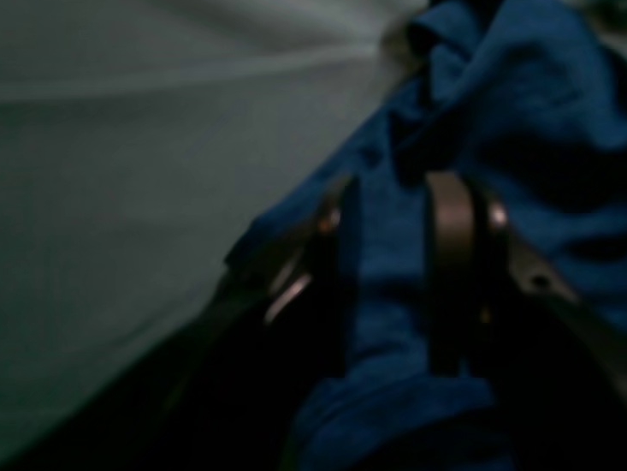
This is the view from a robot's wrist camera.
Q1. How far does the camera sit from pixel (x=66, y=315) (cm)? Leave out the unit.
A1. 21.6

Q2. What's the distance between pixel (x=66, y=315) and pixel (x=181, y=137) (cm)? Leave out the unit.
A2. 9.0

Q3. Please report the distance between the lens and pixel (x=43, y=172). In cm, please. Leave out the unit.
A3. 23.2

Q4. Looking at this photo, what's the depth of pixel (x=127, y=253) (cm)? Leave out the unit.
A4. 21.9

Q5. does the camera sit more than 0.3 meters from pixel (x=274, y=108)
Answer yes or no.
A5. No.

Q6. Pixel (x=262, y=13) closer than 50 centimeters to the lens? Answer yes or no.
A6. Yes.

